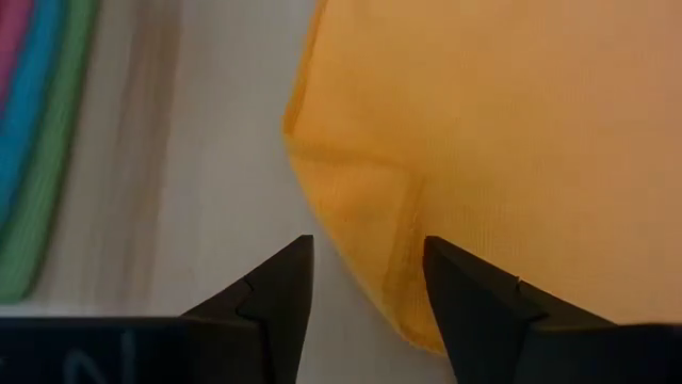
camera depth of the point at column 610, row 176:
4.5 in.
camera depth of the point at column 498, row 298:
2.6 in.
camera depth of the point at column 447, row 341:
3.6 in.
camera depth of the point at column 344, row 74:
5.5 in.
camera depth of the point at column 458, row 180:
4.9 in.
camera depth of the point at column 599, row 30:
4.9 in.
